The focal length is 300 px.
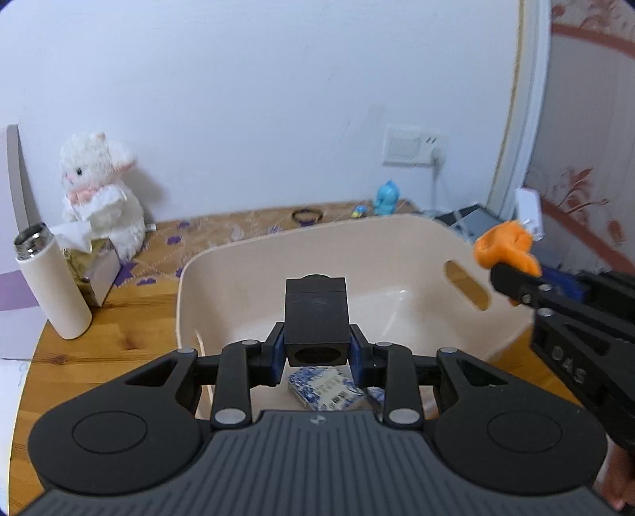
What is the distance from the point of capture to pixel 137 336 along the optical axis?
1.031ft

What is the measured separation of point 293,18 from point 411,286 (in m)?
0.485

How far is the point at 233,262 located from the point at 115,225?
0.275 m

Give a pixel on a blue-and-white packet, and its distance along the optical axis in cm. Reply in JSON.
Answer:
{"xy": [326, 387], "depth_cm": 25.8}

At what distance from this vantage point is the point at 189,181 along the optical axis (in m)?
0.517

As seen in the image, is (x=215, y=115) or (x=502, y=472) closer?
(x=502, y=472)

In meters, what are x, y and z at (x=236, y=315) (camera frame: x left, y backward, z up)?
(0.093, -0.323, -0.063)

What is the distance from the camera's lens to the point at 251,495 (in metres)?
0.037

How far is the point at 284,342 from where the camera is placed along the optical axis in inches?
5.11

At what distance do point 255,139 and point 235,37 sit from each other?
0.657ft

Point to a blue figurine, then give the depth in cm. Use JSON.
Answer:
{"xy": [387, 197], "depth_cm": 56.9}

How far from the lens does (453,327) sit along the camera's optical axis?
0.332 m

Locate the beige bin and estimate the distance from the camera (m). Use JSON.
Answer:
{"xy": [397, 234], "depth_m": 0.355}

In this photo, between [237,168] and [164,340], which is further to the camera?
[237,168]

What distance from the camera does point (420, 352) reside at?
324 millimetres

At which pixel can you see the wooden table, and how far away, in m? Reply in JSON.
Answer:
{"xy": [107, 345], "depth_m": 0.294}

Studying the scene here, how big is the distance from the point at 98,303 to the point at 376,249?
394 millimetres

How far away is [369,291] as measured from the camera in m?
0.388

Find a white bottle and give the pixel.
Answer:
(52, 286)

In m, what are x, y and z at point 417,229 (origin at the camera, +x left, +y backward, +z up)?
(-0.122, -0.351, 0.037)

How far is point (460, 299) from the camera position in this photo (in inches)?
12.62

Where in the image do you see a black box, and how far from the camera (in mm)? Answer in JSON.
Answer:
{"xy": [316, 318], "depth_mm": 138}

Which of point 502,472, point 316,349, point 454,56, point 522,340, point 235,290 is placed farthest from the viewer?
point 454,56
